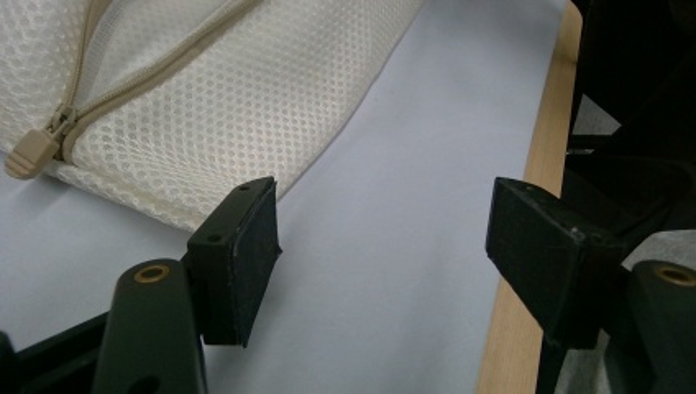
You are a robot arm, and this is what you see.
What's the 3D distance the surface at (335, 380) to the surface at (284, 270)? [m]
0.046 metres.

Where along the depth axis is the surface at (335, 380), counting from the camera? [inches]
5.4 inches.

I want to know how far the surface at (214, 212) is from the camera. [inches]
3.3 inches.

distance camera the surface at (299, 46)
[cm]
16.2 centimetres.

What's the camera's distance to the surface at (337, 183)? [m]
0.169 metres.

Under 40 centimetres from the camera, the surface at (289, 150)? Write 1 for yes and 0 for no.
1

